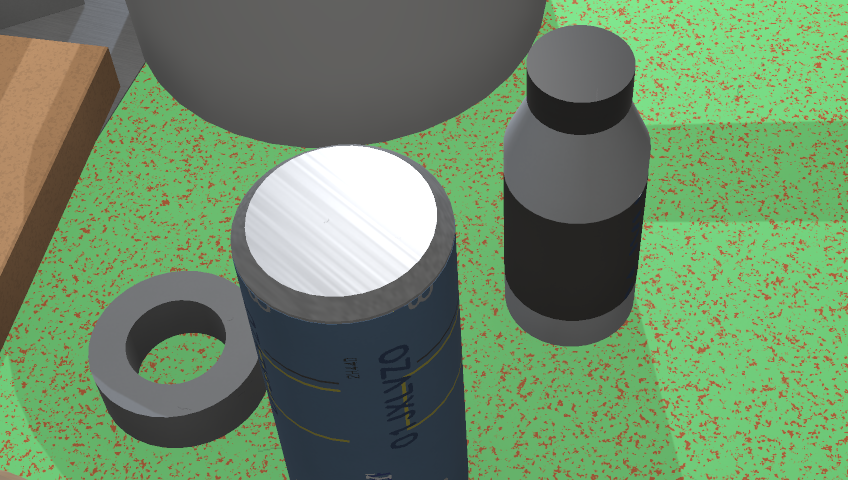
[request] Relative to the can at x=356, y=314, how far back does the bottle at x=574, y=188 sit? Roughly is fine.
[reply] ~86 millimeters
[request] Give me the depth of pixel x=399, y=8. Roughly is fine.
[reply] ~477 millimeters
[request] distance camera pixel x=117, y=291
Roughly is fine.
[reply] ~493 millimeters
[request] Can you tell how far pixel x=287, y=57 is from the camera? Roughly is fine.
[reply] ~489 millimeters
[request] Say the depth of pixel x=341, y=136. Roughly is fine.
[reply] ~522 millimeters
